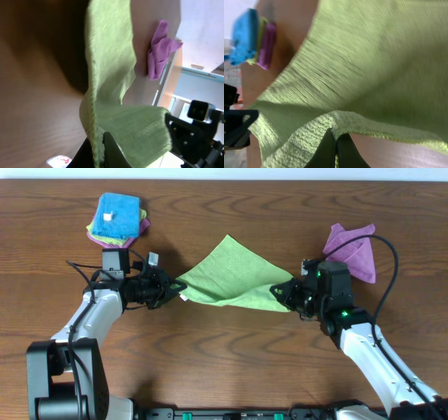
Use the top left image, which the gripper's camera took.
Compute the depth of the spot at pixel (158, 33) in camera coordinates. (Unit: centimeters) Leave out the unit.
51.5
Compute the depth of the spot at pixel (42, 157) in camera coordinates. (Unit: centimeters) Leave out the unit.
21.2
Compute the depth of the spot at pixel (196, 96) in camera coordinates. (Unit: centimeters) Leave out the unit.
293.2
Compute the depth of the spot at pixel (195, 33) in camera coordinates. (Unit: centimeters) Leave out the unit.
106.9
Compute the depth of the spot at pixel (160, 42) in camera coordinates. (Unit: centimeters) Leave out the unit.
50.1
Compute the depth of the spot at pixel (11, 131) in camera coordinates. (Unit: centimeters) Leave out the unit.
15.2
